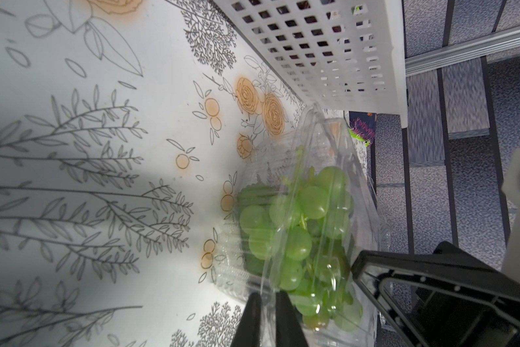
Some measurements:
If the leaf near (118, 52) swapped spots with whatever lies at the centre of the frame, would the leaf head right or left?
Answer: Right.
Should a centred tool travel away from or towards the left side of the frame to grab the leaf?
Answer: Towards.
